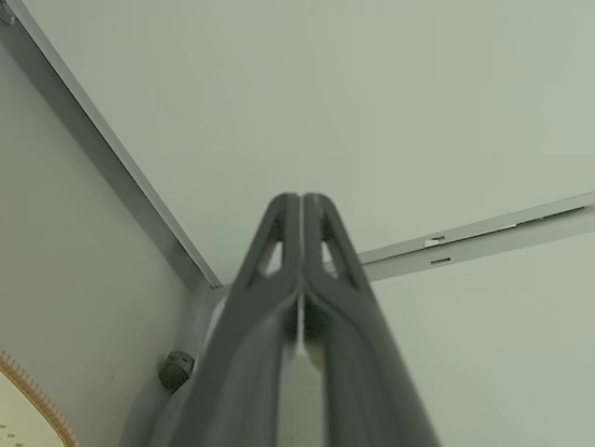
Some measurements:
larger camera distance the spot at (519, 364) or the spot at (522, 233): The spot at (519, 364)
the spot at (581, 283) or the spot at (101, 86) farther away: The spot at (581, 283)
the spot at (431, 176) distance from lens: 83.6 centimeters
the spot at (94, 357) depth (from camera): 75.6 centimeters
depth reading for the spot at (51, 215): 74.4 centimeters
